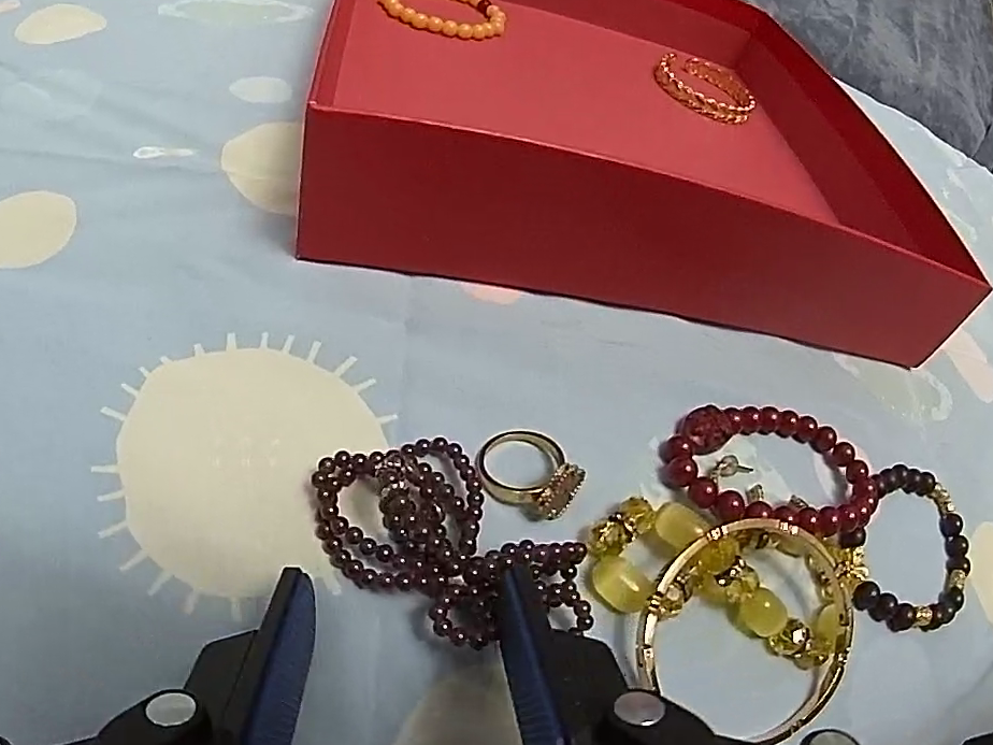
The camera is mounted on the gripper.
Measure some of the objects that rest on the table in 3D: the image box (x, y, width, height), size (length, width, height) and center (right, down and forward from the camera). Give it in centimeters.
red beaded bracelet: [660, 404, 219, 132], [7.4, 4.4, 1.6], [7.9, 2.5, 16.9] cm

